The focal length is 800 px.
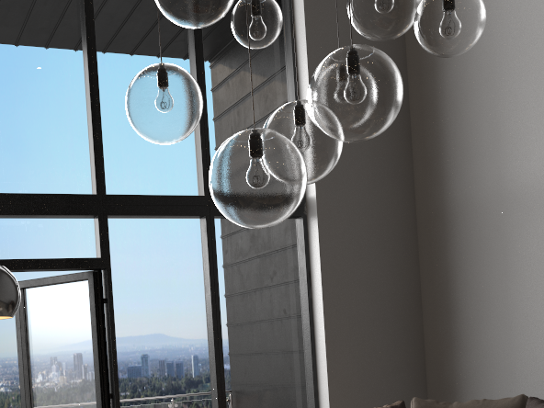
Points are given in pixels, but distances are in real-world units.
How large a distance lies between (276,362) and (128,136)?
2.12 meters

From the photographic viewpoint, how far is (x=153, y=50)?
6481 millimetres

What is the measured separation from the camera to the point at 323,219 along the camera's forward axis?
6.58 metres

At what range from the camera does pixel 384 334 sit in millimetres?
6652

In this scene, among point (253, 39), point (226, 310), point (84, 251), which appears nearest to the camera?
point (253, 39)

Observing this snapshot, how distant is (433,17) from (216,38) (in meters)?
4.62

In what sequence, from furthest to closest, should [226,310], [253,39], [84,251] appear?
[226,310]
[84,251]
[253,39]

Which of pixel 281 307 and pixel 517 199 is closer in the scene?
pixel 517 199

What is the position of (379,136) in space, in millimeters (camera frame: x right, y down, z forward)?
(879, -532, 6972)

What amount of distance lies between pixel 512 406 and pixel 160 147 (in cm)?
319

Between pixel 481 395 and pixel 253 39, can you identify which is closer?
pixel 253 39

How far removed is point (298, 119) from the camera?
7.61 feet

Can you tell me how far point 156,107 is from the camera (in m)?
2.44

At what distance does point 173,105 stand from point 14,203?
355 centimetres

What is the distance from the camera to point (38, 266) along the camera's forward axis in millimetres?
5628

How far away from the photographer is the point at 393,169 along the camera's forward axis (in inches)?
275

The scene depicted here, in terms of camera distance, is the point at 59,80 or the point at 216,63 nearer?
the point at 59,80

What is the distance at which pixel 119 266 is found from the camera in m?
6.01

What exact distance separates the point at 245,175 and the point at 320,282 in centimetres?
467

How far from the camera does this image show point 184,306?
6184 mm

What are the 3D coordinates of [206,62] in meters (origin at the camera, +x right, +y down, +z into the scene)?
(-0.53, -1.10, 6.67)

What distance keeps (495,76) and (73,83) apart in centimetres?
308

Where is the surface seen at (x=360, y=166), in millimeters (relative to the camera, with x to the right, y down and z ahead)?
(715, -285, 6832)
